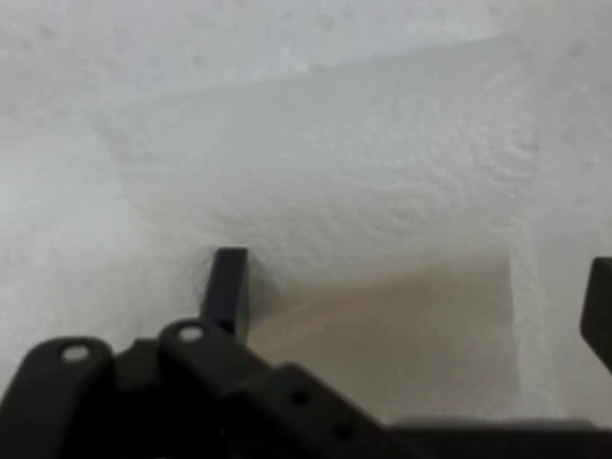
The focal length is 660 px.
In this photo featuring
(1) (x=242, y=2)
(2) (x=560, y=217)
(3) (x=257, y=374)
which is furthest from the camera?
(2) (x=560, y=217)

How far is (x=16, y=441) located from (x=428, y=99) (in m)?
0.130

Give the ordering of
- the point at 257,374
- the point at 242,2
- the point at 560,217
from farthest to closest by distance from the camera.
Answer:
the point at 560,217
the point at 242,2
the point at 257,374

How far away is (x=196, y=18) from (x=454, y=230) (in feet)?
0.305

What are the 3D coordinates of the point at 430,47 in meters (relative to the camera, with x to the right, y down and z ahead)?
(0.033, -0.048, 0.172)

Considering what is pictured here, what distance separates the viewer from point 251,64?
175 millimetres

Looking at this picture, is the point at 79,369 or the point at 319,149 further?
the point at 319,149

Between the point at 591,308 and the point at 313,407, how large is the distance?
0.323 ft

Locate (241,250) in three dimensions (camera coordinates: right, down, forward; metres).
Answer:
(-0.015, 0.005, 0.154)

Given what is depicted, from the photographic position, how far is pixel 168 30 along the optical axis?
17.1 cm

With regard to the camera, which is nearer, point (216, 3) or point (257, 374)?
point (257, 374)

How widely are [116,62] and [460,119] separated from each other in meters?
0.095

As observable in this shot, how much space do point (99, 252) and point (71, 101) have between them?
4.4cm

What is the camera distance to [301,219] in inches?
7.29

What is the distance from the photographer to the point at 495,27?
0.554ft

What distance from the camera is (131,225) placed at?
19.1cm

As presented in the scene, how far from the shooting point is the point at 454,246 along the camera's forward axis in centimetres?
19.4

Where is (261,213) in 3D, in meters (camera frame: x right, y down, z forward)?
(-0.013, -0.005, 0.185)

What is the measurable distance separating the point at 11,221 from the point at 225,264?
0.269ft

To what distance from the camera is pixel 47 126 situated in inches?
7.30

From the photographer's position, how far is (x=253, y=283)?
7.43 inches

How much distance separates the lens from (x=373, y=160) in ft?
0.594

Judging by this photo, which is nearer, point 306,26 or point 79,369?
point 79,369
